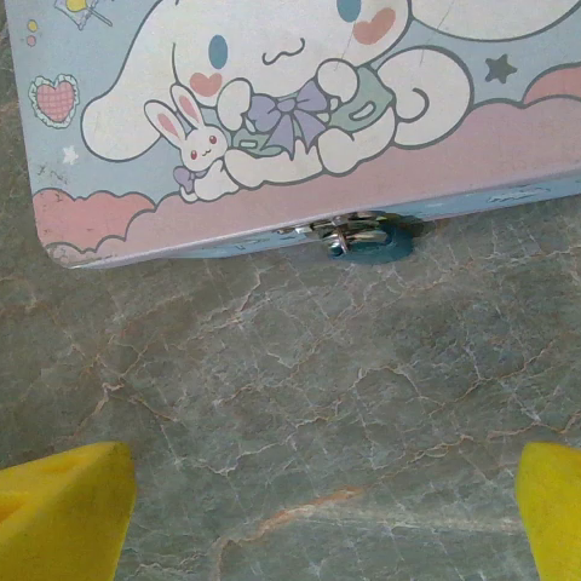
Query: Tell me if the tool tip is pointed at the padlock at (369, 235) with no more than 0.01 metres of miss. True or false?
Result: False
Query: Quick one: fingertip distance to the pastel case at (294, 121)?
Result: 0.076 metres
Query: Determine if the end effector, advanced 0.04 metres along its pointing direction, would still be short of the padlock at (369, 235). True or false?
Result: True
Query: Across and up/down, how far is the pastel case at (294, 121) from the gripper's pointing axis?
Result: Left: 0.007 metres / up: 0.059 metres
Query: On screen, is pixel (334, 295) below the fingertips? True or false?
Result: False
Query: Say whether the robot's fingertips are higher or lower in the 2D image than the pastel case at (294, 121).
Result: Lower
